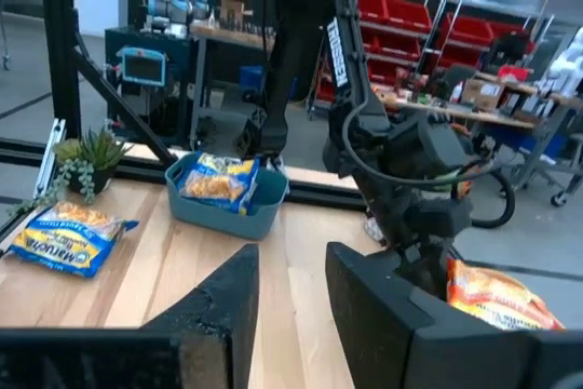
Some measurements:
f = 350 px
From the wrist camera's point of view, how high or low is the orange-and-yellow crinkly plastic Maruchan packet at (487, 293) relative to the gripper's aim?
19.7 cm down
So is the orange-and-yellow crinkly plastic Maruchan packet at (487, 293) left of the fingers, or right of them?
Right
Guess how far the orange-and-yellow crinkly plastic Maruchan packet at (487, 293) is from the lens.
41.3 cm
